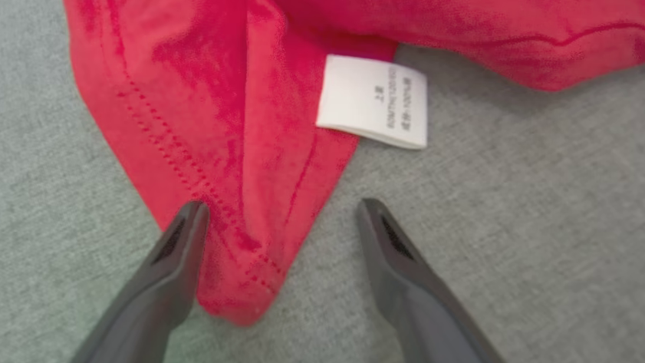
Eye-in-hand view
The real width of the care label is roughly 0.03 meters.
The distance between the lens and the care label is 0.10 meters.
